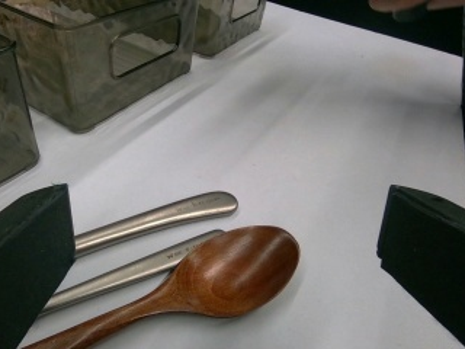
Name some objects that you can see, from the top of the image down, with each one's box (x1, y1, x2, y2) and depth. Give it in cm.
transparent gray plastic bin: [195, 0, 266, 57]; 33.8 cm
silver metal utensil: [76, 192, 238, 257]; 19.4 cm
brown wooden spoon: [26, 227, 301, 349]; 14.8 cm
silver metal utensil: [39, 230, 224, 317]; 16.4 cm

